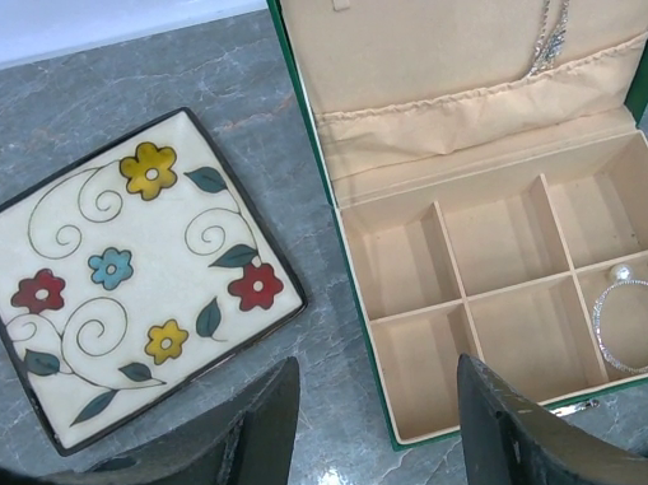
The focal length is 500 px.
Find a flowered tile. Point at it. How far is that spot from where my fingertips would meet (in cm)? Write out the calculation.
Where the fingertips would meet: at (377, 369), depth ≈ 14.9 cm
Flowered tile: at (134, 270), depth ≈ 39.5 cm
Ahead = object depth - fingertip depth = 39.5 - 14.9 = 24.6 cm
Right of the fingertips ≈ -19.6 cm
Down from the fingertips ≈ -4.8 cm
Straight-line distance = √(ahead² + right² + down²) = √(24.6² + (-19.6)² + (-4.8)²) = 31.8 cm
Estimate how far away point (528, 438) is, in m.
0.086
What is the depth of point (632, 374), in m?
0.351
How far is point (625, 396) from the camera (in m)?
0.365
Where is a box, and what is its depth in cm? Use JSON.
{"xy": [490, 187], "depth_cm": 37.6}
